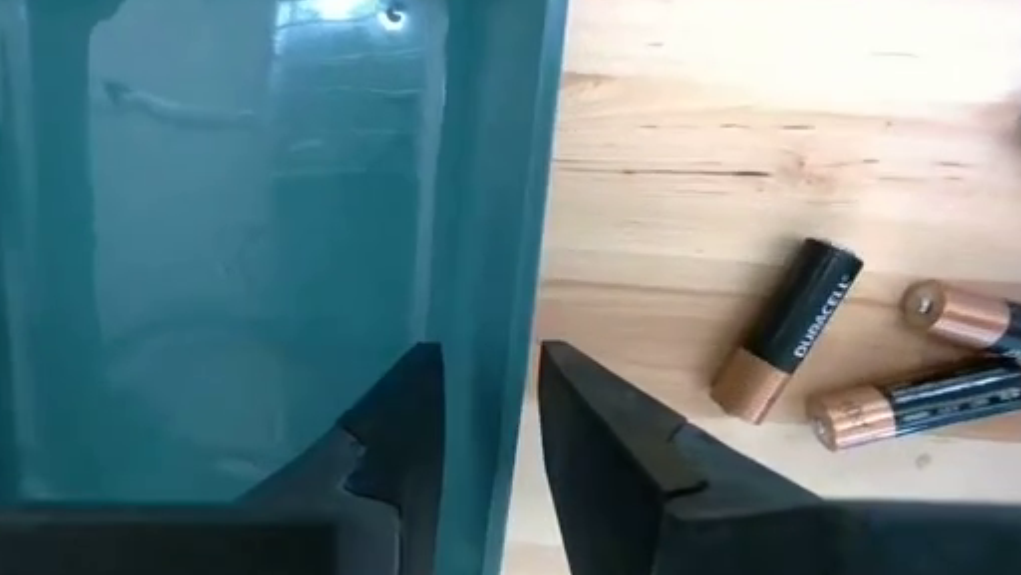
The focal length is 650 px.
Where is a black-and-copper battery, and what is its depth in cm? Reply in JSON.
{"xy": [750, 380], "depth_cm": 16.1}
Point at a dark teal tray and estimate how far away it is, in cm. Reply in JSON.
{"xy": [170, 118], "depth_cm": 16.2}
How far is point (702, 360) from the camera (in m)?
0.173
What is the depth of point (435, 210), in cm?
16.2
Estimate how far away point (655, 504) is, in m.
0.064
